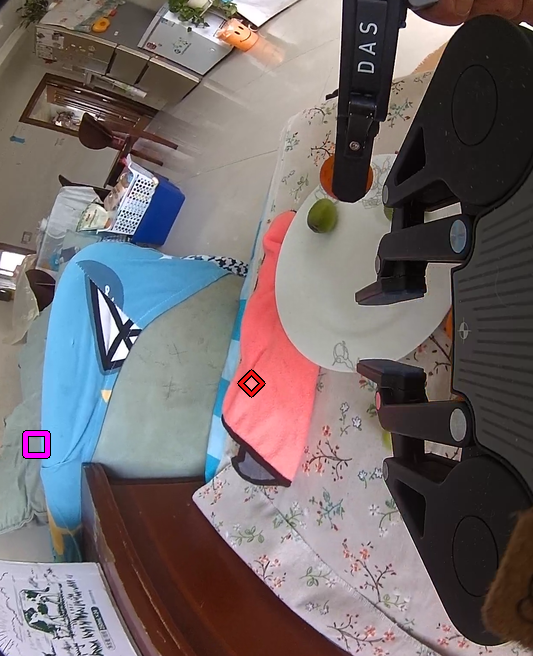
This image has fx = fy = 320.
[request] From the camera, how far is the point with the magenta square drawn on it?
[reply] 23.7 inches
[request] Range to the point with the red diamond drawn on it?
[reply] 13.0 inches
